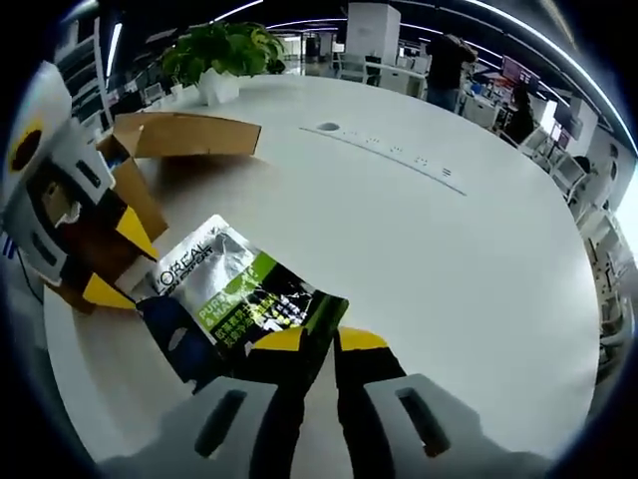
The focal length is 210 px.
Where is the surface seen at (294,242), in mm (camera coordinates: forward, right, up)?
(175, -21, -6)

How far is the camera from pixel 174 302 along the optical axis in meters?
0.129

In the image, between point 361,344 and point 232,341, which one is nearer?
point 361,344

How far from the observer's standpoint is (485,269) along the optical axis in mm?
159

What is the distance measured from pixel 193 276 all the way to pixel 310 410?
13.1 centimetres

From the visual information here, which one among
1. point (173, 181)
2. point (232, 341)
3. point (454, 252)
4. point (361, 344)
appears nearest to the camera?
point (361, 344)

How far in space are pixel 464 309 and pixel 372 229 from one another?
110 mm

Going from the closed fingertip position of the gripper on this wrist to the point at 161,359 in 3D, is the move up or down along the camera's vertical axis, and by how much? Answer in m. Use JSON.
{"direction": "down", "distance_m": 0.035}

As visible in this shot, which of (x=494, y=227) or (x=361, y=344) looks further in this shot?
(x=494, y=227)

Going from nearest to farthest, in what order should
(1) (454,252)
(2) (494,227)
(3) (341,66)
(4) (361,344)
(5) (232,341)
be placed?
(4) (361,344)
(5) (232,341)
(1) (454,252)
(2) (494,227)
(3) (341,66)

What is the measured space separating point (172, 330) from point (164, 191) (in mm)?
197

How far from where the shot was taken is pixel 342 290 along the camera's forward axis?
0.149m

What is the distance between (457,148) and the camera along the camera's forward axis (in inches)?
13.26

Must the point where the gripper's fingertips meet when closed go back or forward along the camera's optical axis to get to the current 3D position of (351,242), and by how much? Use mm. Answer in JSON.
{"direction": "forward", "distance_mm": 49}

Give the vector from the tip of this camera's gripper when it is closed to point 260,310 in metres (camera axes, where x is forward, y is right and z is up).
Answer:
(0.007, -0.052, 0.004)

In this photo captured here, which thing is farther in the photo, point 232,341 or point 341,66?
point 341,66

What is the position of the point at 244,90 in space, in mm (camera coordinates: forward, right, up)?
(630, -289, 561)

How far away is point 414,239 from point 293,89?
670mm

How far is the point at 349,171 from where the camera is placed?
0.810 ft

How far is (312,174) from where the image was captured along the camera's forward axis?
240 mm

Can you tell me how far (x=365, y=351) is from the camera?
0.075 meters

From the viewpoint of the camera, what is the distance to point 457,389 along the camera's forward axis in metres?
0.094

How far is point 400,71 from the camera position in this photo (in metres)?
1.970

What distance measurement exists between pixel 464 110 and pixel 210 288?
2954mm

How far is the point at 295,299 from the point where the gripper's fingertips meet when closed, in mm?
33

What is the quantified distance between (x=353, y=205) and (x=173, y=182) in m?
0.243

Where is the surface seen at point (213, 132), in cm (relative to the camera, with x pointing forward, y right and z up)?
(17.3, -10.6, 10.4)
